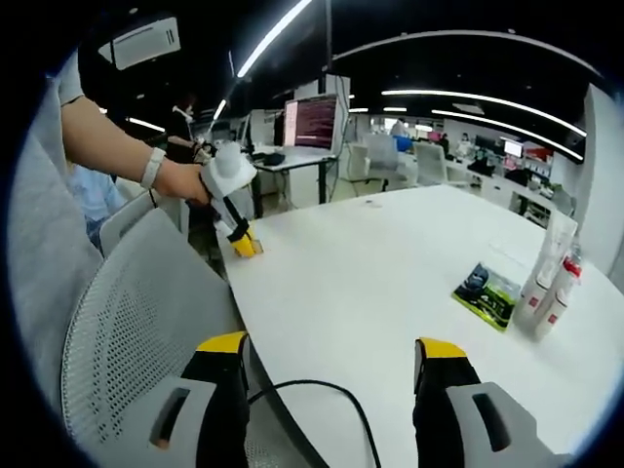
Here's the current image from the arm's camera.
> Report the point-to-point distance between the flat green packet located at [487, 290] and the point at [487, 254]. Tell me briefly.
Roughly 15.9 centimeters.
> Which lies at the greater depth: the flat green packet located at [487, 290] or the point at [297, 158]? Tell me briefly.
The point at [297, 158] lies farther out.
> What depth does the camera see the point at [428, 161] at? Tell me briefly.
Depth: 171.8 centimeters.
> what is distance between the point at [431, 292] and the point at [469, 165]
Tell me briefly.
Approximately 265.5 centimeters.
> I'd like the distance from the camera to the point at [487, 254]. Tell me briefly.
Estimated at 38.9 centimeters.
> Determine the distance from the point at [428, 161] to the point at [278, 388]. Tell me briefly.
210.3 centimeters or so.
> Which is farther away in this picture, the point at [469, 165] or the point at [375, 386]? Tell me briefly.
It would be the point at [469, 165].
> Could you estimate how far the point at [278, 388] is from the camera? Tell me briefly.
That's 17.2 centimeters.
